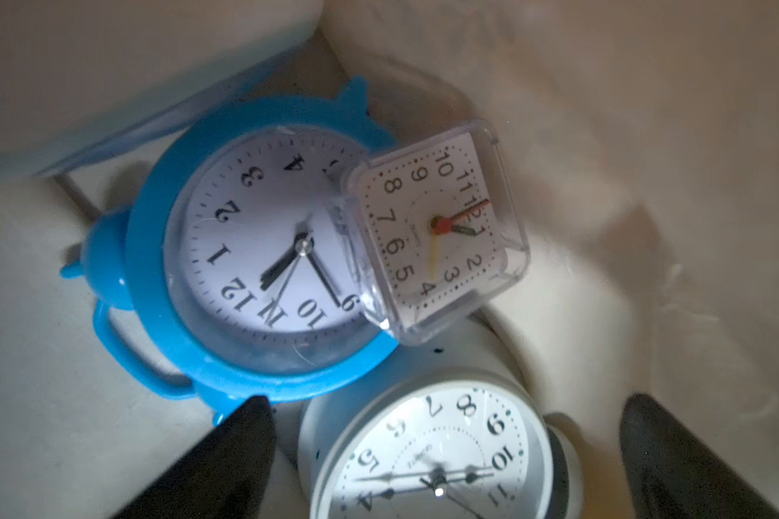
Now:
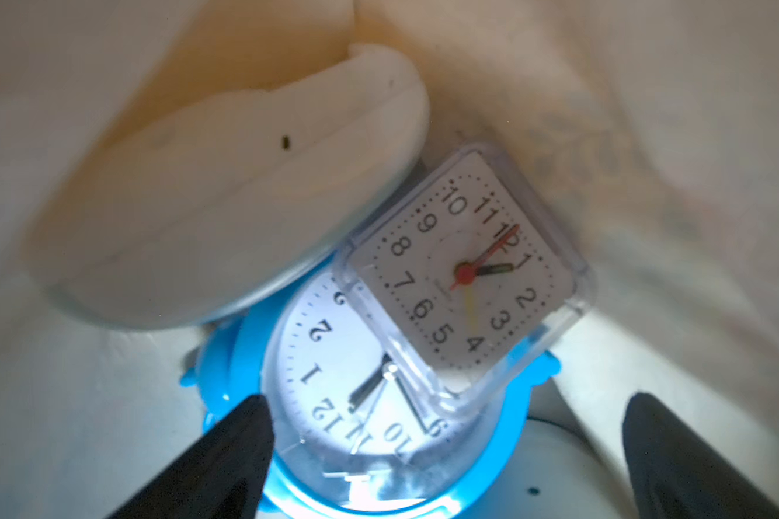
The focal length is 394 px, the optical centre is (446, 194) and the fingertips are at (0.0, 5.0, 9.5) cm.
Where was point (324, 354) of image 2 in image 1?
[232, 235]
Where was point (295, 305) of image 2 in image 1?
[197, 184]
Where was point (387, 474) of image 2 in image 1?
[301, 348]
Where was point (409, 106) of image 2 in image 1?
out of view
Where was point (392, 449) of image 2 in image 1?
[306, 325]
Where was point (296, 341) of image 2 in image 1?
[200, 222]
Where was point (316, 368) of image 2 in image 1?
[223, 248]
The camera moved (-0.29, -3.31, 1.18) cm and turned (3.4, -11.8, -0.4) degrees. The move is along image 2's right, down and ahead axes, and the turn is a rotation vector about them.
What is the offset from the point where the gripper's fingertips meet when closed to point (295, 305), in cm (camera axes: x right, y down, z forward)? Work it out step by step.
Same point in image 1: (197, 184)
Lens distortion: small, but non-square pixels can throw off triangulation
Depth ≈ 14.5 cm
Right of the camera ≈ -5.5 cm
Down from the camera ≈ 3.8 cm
From the fingertips = (right, down, depth) − fingertips = (-5.5, 3.8, 14.5) − (0.0, 5.0, 9.5) = (-5.5, -1.2, 5.0) cm
Would the fingertips close on that exact spot? no
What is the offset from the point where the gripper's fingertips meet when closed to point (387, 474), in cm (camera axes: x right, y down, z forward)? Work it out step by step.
Same point in image 1: (301, 348)
Lens distortion: small
With the camera's turn undone = (301, 348) rotated by (-3.4, 11.8, 0.4) degrees = (384, 366)
Shift in y = 366 − 474 = -108 px
Pixels from centre = 366 − 194 = 172 px
Depth = (focal length × move down − pixels from centre × move ahead) / shift = (394 × (-3.31) − 172 × 1.18) / (-108) = (-1304.14 − 202.96) / (-108) = -1507.1 / (-108) = 14.0 cm
Right of the camera ≈ -2.1 cm
Down from the camera ≈ 9.4 cm
From the fingertips = (right, down, depth) − fingertips = (-2.1, 9.4, 14.0) − (0.0, 5.0, 9.5) = (-2.1, 4.4, 4.5) cm
Would the fingertips close on that exact spot? no
